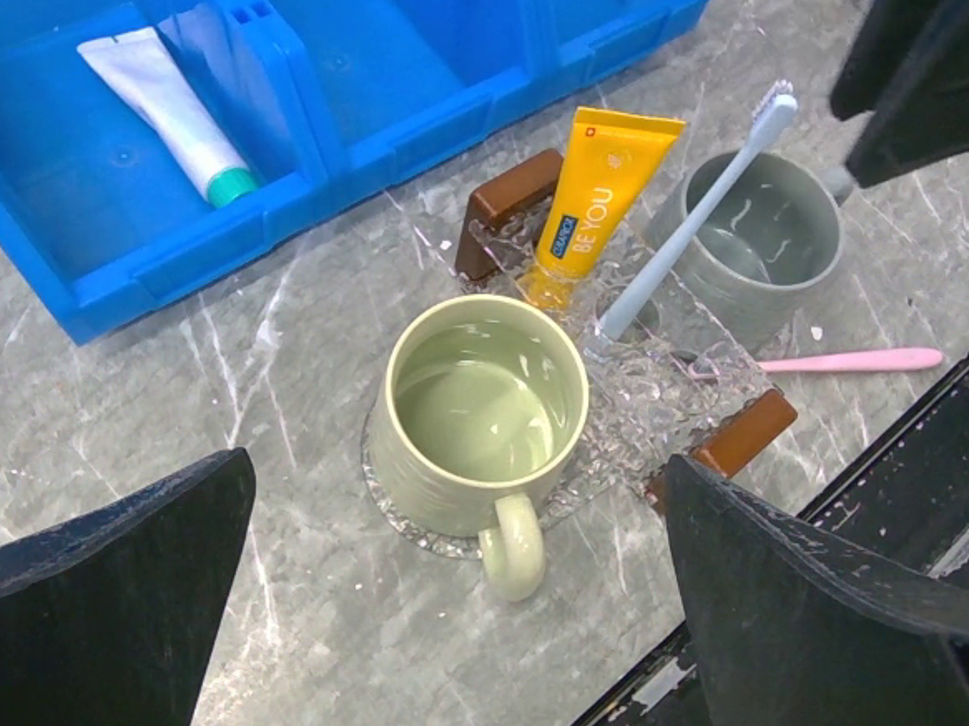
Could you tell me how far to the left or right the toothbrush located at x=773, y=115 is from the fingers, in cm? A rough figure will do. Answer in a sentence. In the left-right direction, the toothbrush located at x=773, y=115 is displaced from the claw by 11 cm right.
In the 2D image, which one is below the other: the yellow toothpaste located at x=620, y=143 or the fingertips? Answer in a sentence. In the 2D image, the fingertips are below the yellow toothpaste located at x=620, y=143.
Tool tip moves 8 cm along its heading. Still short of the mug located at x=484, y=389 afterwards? Yes.
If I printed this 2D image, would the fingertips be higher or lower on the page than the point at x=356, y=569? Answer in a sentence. The fingertips are higher in the 2D image.
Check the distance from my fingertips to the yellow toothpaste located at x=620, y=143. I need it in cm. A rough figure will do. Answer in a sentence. From the end effector fingertips to the yellow toothpaste it is 20 cm.
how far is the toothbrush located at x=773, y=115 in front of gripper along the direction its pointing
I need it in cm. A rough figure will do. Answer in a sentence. For the fingertips to be even with the toothbrush located at x=773, y=115, the arm must advance 17 cm.
